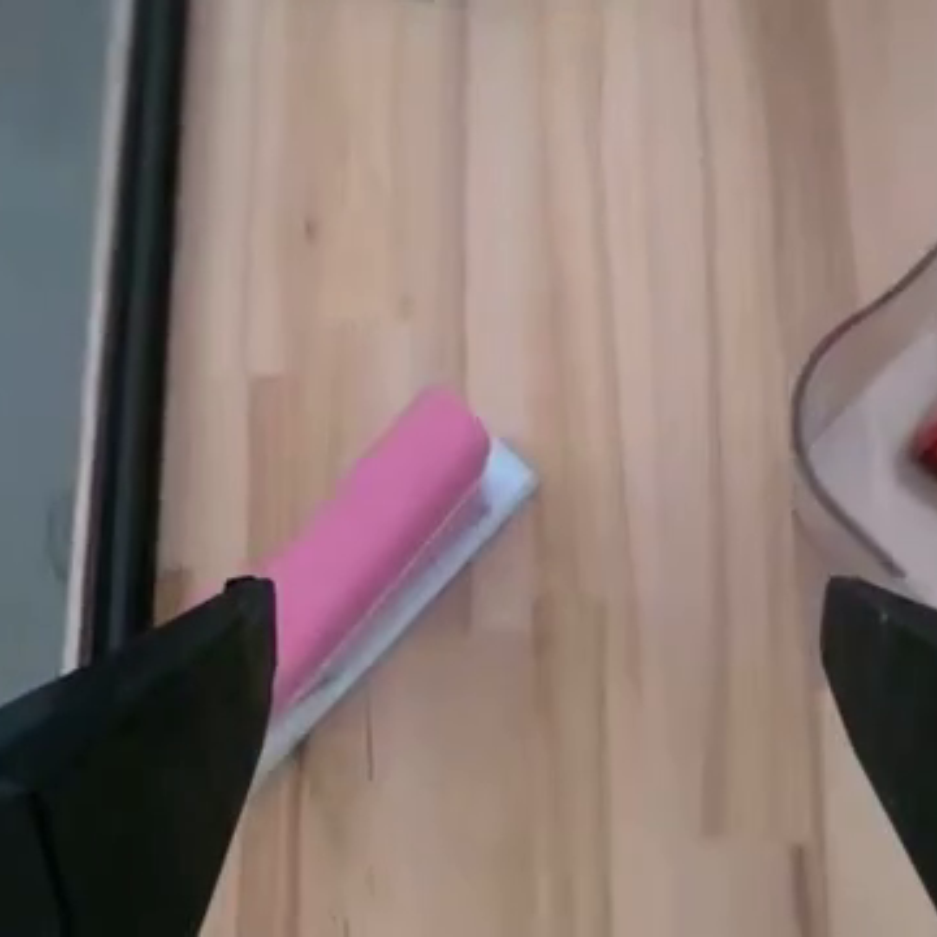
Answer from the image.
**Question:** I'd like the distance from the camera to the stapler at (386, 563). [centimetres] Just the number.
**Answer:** 24.8

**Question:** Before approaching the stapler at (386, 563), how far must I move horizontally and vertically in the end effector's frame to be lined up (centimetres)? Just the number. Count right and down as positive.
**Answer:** (-3.9, 5.3)

